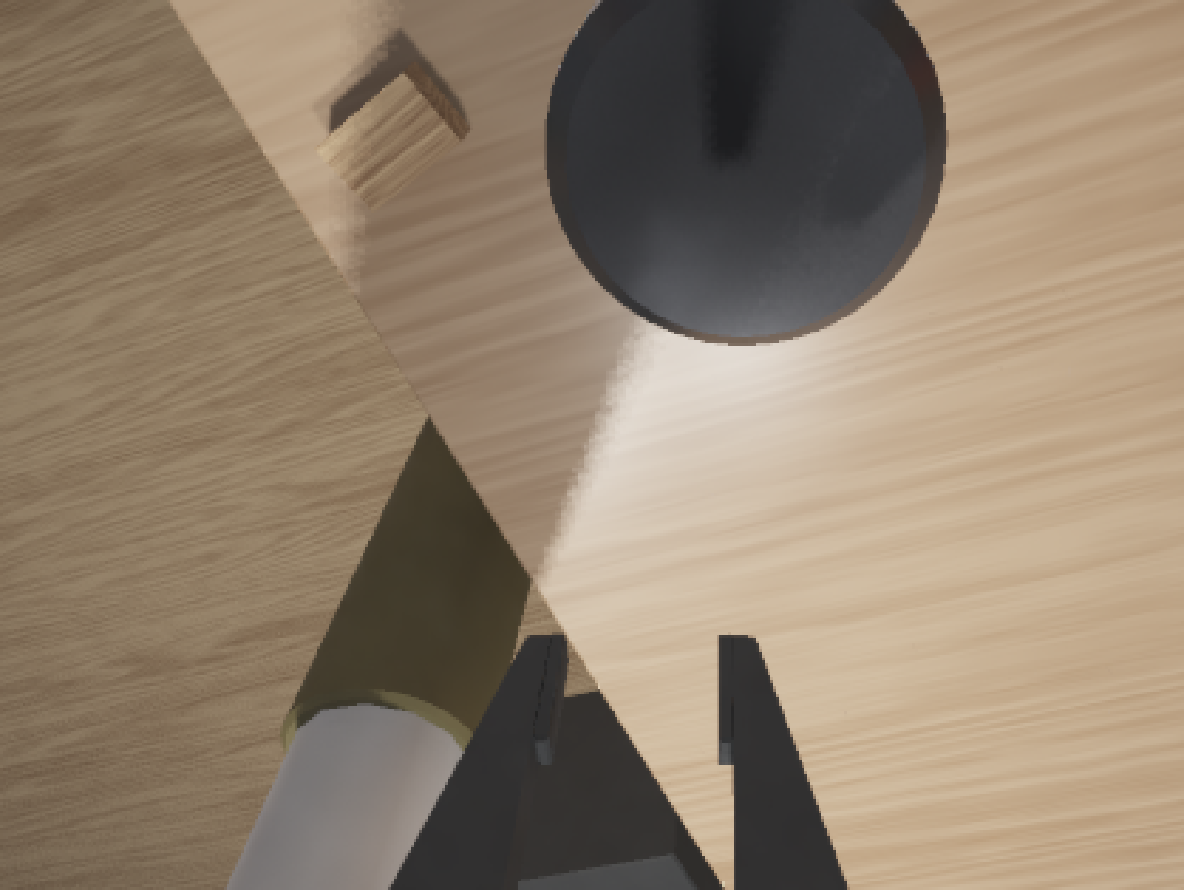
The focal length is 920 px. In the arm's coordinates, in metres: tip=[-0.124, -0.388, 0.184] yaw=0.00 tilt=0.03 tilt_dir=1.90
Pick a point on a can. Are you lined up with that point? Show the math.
Can: at (743, 120)
Going straight down, the gripper lands at: (688, 195)
Error right in the picture ~ 0.014 m
Error up in the picture ~ 0.057 m
Picture right, in the arm's axes = (cos(yaw), sin(yaw)) = (cos(0.00), sin(0.00)) = (1.000, 0.000)
Picture up, in the arm's axes = (-sin(yaw), cos(yaw)) = (0.000, 1.000)
Move = error right * picture right + error up * picture up = 0.014 * (1.000, 0.000) + 0.057 * (0.000, 1.000) = (0.014, 0.057) m
Target = tip + move = (-0.124, -0.388) + (0.014, 0.057) = (-0.110, -0.331) m
Distance to move = sqrt(0.014**2 + 0.057**2) = 0.059 m
Lined up (within 0.02 m)? 0.059 >= 0.02, so no
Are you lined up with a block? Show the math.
Block: at (395, 137)
Going straight down, the gripper lands at: (688, 195)
Error right in the picture ~ -0.079 m
Error up in the picture ~ 0.020 m
Picture right, in the arm's axes = (cos(yaw), sin(yaw)) = (cos(0.00), sin(0.00)) = (1.000, 0.000)
Picture up, in the arm's axes = (-sin(yaw), cos(yaw)) = (0.000, 1.000)
Move = error right * picture right + error up * picture up = -0.079 * (1.000, 0.000) + 0.020 * (0.000, 1.000) = (-0.079, 0.020) m
Target = tip + move = (-0.124, -0.388) + (-0.079, 0.020) = (-0.203, -0.368) m
Distance to move = sqrt((-0.079)**2 + 0.020**2) = 0.081 m
Lined up (within 0.02 m)? 0.081 >= 0.02, so no
